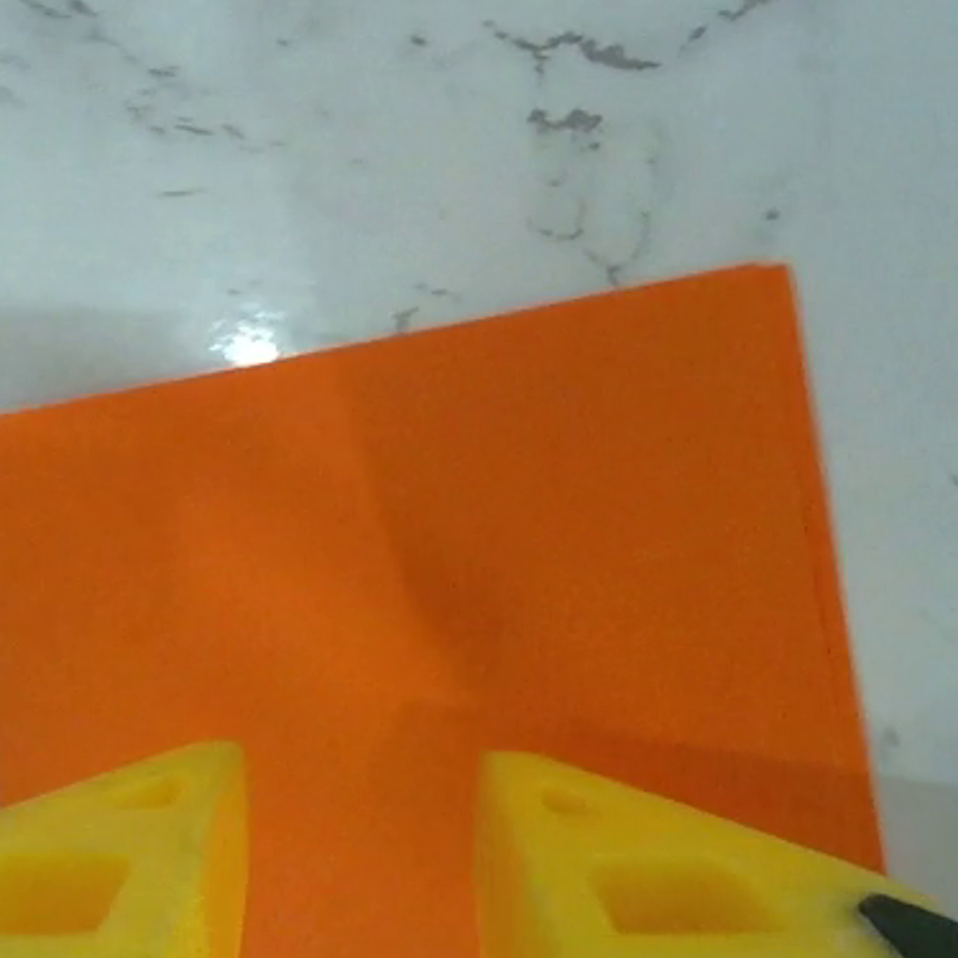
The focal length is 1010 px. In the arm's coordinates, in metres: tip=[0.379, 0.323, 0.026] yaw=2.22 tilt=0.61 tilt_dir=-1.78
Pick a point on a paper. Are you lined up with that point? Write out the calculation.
Paper: at (410, 532)
Going straight down, the gripper lands at: (402, 768)
Error right in the image ≈ 0.002 m
Error up in the image ≈ 0.024 m
Image right, in the arm's axes = (cos(yaw), sin(yaw)) = (cos(2.22), sin(2.22)) = (-0.605, 0.797)
Image up, in the arm's axes = (-sin(yaw), cos(yaw)) = (-0.797, -0.605)
Move = error right × image right + error up × image up = 0.002 × (-0.605, 0.797) + 0.024 × (-0.797, -0.605) = (-0.020, -0.013) m
Target = tip + move = (0.379, 0.323) + (-0.020, -0.013) = (0.359, 0.310) m
Length of the move = √((-0.020)² + (-0.013)²) = 0.024 m
Lined up (within 0.02 m)? 0.024 ≥ 0.02, so no
